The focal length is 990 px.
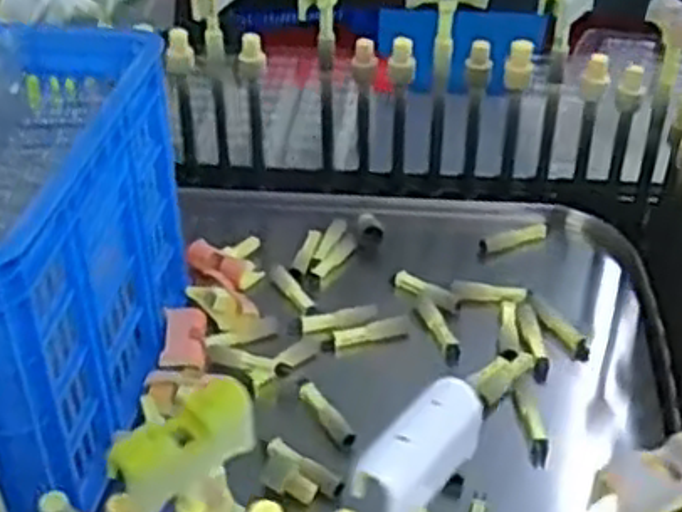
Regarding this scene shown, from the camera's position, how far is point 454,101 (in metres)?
1.029

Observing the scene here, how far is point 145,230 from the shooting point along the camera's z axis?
0.837 m

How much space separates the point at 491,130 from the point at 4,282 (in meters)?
0.608

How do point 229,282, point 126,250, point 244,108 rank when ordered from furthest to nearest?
1. point 244,108
2. point 229,282
3. point 126,250

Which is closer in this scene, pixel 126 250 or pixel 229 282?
pixel 126 250

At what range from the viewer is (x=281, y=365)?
33.54 inches

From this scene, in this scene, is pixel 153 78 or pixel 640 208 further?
pixel 640 208

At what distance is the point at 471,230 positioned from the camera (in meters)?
1.082

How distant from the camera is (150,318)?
2.847 feet

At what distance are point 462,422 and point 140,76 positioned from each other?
0.429 m

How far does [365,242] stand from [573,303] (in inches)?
8.54

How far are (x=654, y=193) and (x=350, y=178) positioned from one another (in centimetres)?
31.3

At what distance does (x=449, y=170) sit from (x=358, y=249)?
0.455 ft

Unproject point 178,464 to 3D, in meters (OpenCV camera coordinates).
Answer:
(-0.080, 0.103, 0.484)

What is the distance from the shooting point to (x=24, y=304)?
60.4 centimetres

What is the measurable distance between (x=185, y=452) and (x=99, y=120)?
0.308 meters

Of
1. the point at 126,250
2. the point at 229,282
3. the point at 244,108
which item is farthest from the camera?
the point at 244,108

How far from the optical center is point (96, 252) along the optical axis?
0.722 m

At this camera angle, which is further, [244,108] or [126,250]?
[244,108]

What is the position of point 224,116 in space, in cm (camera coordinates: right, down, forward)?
(-12.5, -14.9, 105.7)

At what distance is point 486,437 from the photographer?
820 millimetres

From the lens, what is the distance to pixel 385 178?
109.5cm

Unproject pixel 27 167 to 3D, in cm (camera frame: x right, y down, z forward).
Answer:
(-25.0, -7.1, 78.3)
